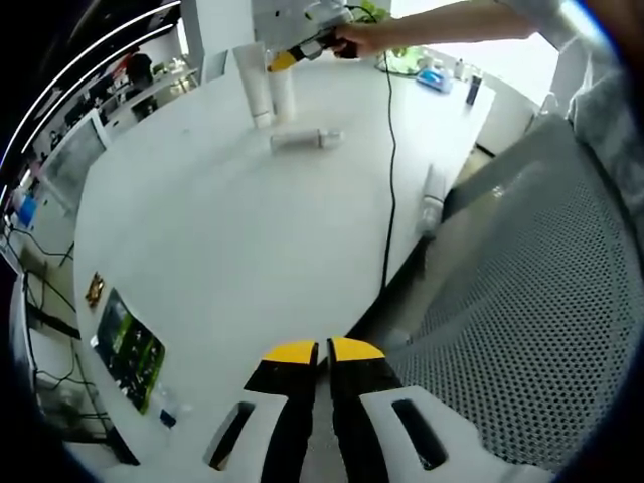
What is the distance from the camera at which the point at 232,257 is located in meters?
0.226

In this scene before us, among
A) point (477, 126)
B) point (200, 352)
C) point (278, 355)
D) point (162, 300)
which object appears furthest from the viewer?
point (477, 126)

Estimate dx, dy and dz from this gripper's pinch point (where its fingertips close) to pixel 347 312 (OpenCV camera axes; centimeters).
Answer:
(2.3, 1.7, 7.1)

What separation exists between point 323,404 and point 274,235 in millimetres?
184

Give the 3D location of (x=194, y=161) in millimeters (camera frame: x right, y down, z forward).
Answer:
(-251, -153, 331)

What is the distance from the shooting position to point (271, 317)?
19.2cm

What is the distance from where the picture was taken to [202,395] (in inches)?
5.66

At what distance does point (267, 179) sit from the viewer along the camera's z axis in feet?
0.958

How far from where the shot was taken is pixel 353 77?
59.4 centimetres

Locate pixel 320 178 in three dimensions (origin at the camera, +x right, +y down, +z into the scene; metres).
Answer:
(-0.008, -0.088, 0.291)

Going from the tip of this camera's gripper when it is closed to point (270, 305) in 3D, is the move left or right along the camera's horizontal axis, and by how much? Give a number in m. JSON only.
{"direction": "left", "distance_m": 0.052}

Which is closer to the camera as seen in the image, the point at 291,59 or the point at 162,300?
the point at 162,300

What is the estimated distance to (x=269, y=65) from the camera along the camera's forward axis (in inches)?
11.00

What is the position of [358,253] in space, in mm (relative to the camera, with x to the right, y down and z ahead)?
(35, 12, 229)

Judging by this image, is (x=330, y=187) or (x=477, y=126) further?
(x=477, y=126)

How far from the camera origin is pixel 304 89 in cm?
51.4

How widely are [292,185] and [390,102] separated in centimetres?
41.2

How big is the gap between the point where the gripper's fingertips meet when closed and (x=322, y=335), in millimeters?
70

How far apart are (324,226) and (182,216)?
208 mm

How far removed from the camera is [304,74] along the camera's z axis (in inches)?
24.42

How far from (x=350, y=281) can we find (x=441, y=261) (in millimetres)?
107

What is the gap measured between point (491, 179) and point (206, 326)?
14.96 inches

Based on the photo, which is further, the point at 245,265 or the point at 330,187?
the point at 330,187

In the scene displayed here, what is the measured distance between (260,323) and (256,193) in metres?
0.172

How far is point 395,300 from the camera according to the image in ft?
0.665

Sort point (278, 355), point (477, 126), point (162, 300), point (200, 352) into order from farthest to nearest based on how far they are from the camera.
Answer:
point (477, 126), point (162, 300), point (200, 352), point (278, 355)

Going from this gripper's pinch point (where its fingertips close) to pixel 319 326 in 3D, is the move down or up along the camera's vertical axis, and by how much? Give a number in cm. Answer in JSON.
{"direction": "down", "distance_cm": 2.9}
